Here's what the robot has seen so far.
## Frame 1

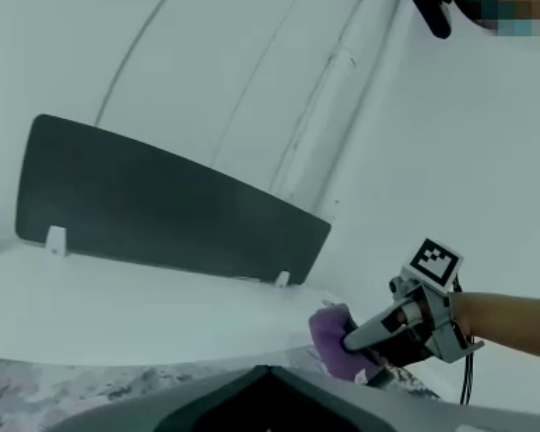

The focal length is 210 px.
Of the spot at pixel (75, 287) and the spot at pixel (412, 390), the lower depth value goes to the spot at pixel (75, 287).
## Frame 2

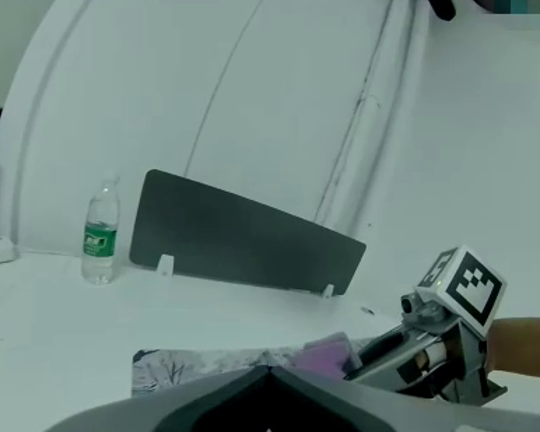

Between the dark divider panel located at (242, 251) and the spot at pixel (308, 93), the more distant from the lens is the spot at pixel (308, 93).
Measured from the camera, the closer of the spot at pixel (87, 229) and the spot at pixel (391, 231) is the spot at pixel (87, 229).
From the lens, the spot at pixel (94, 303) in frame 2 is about 28.8 cm away.
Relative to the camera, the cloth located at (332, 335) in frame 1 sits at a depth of 23.6 cm.
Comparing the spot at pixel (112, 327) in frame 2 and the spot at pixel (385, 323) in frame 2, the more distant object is the spot at pixel (385, 323) in frame 2.
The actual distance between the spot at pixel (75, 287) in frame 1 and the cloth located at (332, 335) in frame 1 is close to 40.8 cm.
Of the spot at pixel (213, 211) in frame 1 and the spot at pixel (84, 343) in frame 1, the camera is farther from the spot at pixel (213, 211) in frame 1.
